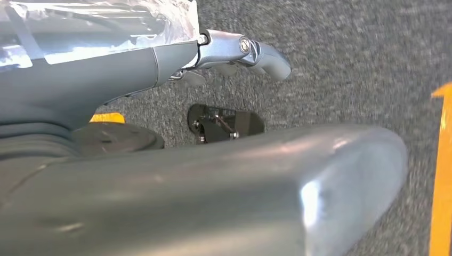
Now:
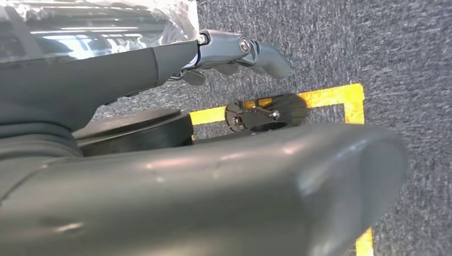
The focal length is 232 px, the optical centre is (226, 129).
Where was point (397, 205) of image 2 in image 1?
hidden
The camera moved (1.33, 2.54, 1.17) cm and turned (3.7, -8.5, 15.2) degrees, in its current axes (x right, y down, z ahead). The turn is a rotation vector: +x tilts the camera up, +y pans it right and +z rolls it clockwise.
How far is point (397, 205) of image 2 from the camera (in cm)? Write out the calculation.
Match in image 1: hidden, so can't triangulate
Depth: about 53.5 cm
